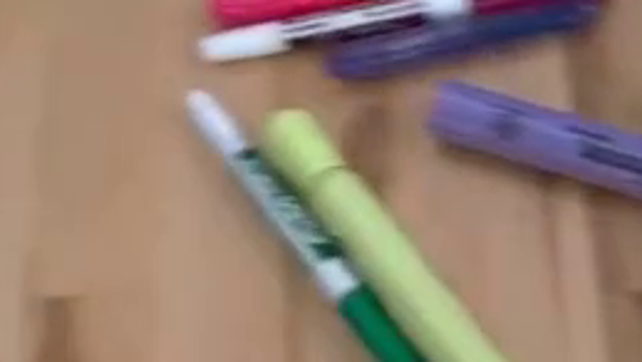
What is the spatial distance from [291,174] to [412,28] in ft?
0.205

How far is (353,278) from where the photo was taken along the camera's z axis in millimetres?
234

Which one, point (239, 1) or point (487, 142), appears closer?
point (487, 142)

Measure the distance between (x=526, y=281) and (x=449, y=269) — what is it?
0.023m

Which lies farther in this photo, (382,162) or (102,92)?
(102,92)

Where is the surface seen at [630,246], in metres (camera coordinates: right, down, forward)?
(0.090, 0.019, 0.223)

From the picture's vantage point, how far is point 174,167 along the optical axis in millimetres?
276

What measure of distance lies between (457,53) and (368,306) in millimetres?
90

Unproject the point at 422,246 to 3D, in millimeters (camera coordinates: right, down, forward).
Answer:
(31, 20, 241)

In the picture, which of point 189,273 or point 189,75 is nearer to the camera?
point 189,273

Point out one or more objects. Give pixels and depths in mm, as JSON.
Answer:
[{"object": "lime marker", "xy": [400, 276], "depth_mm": 224}, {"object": "purple marker", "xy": [635, 159], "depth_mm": 222}]

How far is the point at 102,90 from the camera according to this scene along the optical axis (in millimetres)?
296

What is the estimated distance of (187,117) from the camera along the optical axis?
0.928 ft

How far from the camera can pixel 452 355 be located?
0.212 m

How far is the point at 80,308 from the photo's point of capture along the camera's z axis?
0.866 feet

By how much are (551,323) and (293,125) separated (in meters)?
0.099

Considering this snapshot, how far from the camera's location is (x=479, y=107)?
0.237 m

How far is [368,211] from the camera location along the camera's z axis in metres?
0.236
